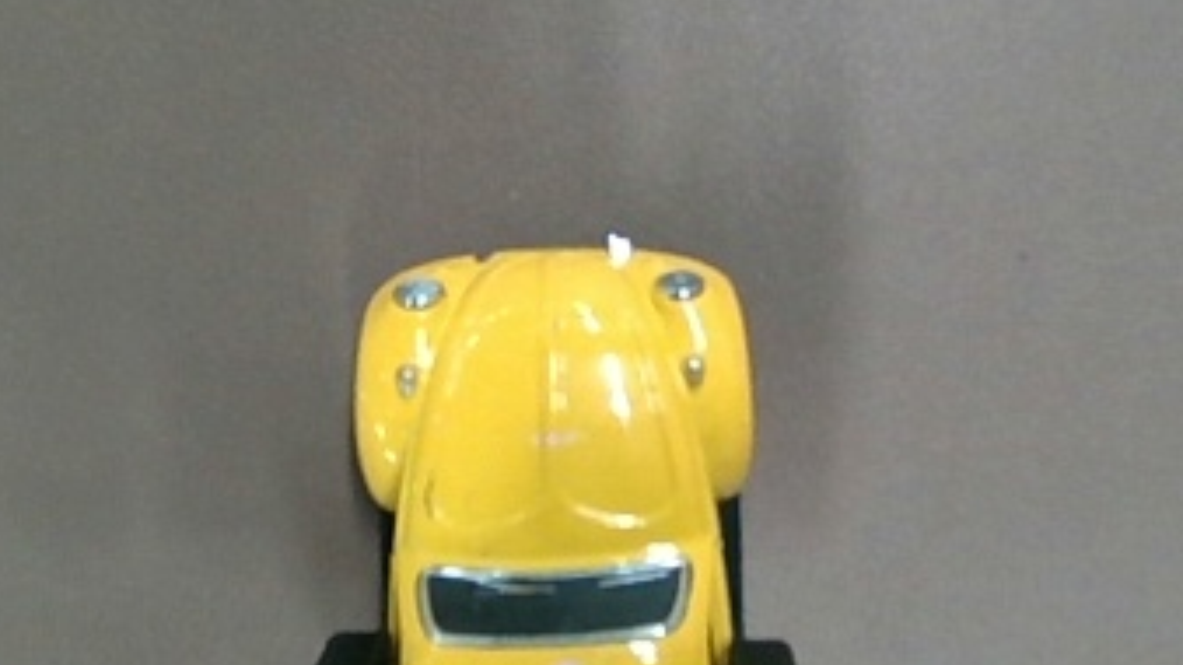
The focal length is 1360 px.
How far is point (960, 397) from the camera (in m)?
0.179
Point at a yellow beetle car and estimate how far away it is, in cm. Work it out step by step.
Position in the image: (551, 400)
Edge pixels: (397, 649), (729, 649)
Size in pixels = 729 − 397 = 332 px
Physical size ≈ 3.5 cm
Distance from the camera = focal length × physical size ÷ size in pixels = 1360 × 3.5 ÷ 332 = 14.3 cm
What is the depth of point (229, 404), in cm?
17.5
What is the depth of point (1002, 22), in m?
0.178
